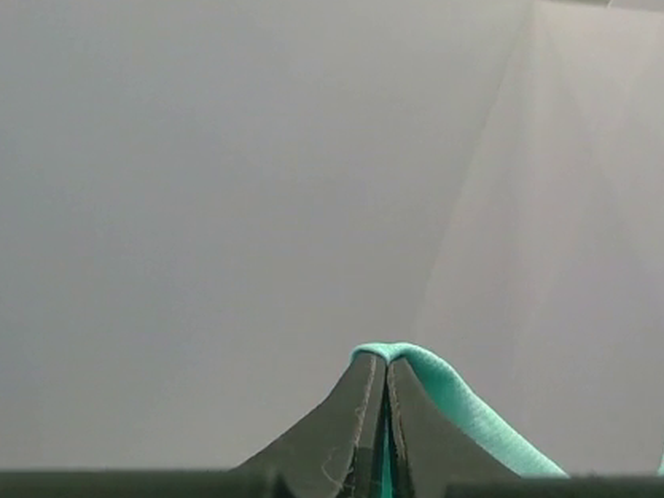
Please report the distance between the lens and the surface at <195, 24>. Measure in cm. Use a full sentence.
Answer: Seen from the camera, the surface at <195, 24> lies at a depth of 79.1 centimetres.
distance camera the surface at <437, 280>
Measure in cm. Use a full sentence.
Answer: Seen from the camera, the surface at <437, 280> lies at a depth of 117.0 centimetres.
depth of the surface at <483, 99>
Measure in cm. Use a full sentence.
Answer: From where the picture was taken, the surface at <483, 99> is about 108.4 centimetres away.
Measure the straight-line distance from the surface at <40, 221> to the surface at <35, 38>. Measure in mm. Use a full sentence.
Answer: A string stretched from the surface at <40, 221> to the surface at <35, 38> would measure 204 millimetres.
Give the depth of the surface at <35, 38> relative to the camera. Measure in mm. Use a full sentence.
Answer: The camera sees the surface at <35, 38> at a depth of 705 millimetres.
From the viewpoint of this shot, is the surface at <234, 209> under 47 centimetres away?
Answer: No
